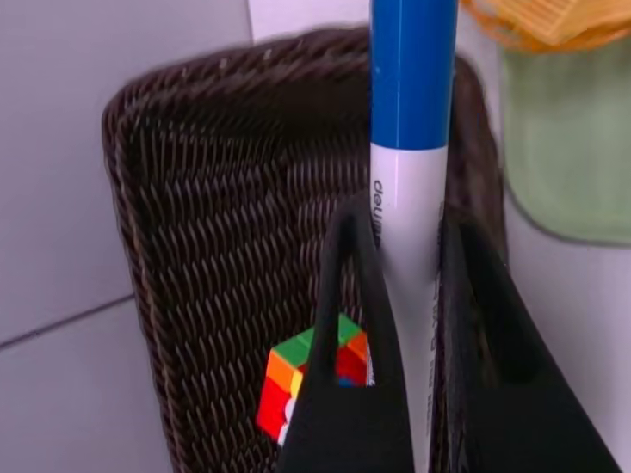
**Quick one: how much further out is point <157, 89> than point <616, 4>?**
6.8cm.

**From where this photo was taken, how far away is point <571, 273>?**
24.8cm.

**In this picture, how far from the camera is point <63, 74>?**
26.4cm.

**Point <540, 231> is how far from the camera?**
25.3cm.

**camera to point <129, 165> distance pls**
27.3cm.

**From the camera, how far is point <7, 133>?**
24.9cm.

